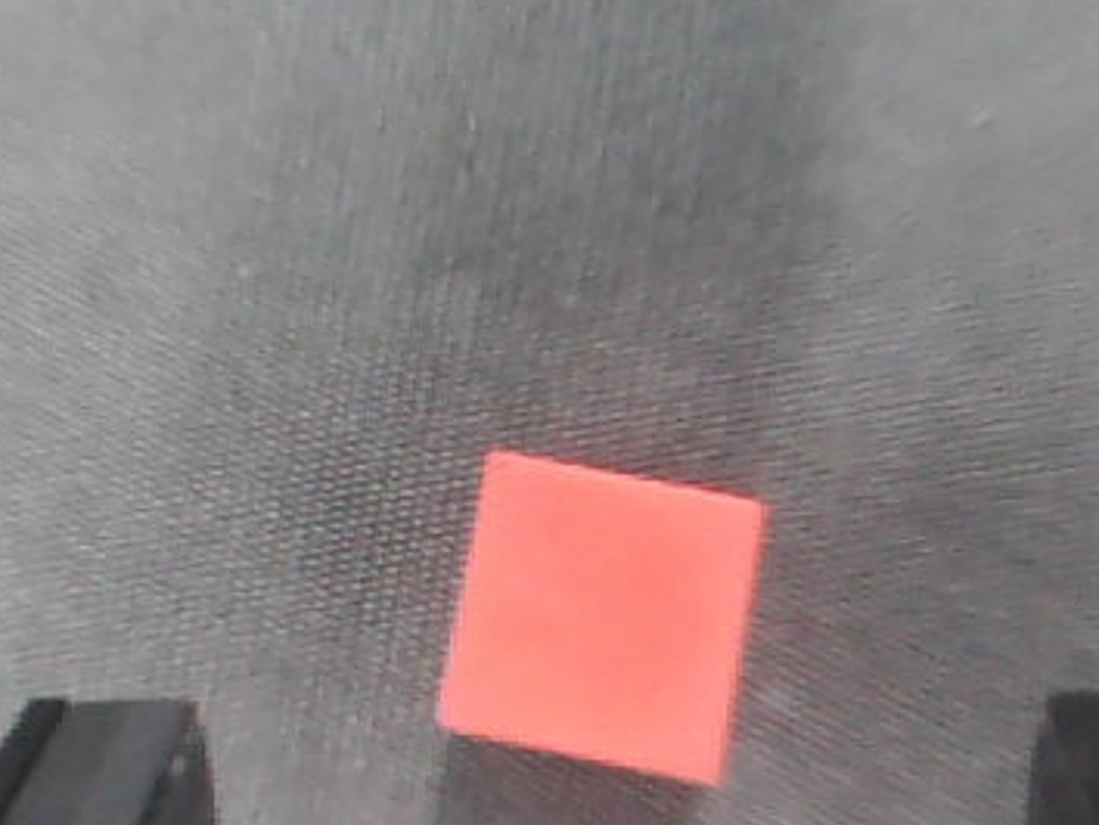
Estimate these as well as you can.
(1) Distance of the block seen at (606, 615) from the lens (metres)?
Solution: 0.18 m
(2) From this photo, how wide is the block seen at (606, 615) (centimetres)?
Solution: 3 cm
